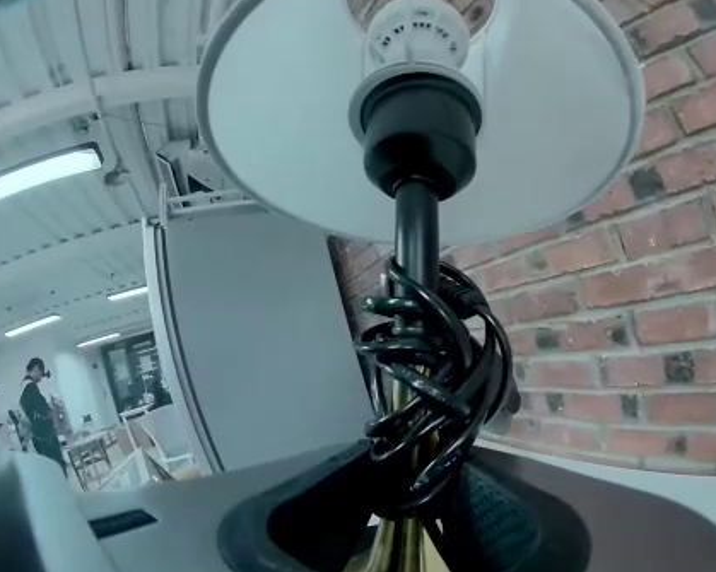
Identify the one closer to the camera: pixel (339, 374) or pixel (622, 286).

For pixel (339, 374) versus pixel (622, 286), closer to the camera is pixel (622, 286).

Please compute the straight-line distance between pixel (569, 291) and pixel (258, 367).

The segment joining pixel (569, 291) and pixel (258, 367) has a length of 30.0 inches.

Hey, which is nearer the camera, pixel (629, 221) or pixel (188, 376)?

Of pixel (629, 221) and pixel (188, 376), nearest the camera position is pixel (629, 221).

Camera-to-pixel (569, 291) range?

Pixel (569, 291) is at a depth of 11.6 inches.

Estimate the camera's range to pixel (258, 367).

The image puts pixel (258, 367) at a depth of 28.3 inches.

